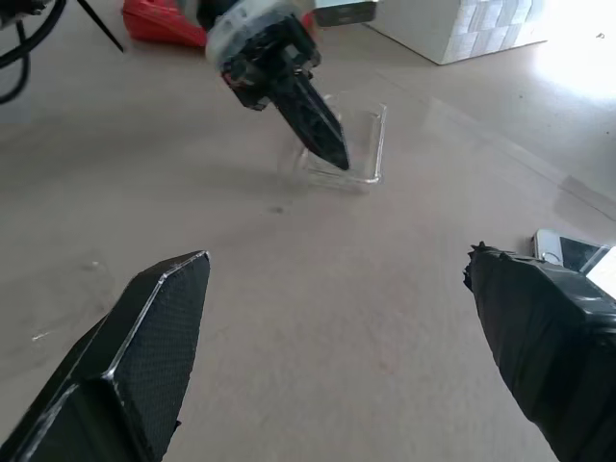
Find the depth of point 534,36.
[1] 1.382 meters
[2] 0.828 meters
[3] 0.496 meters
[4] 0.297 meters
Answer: [3]
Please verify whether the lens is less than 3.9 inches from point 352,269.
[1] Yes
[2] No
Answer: [2]
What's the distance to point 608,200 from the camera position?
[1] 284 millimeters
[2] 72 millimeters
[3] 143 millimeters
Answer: [1]
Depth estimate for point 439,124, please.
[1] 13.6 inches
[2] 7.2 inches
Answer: [1]
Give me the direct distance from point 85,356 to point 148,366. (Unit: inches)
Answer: 0.4 inches
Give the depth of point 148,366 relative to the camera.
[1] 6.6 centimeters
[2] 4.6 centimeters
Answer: [1]
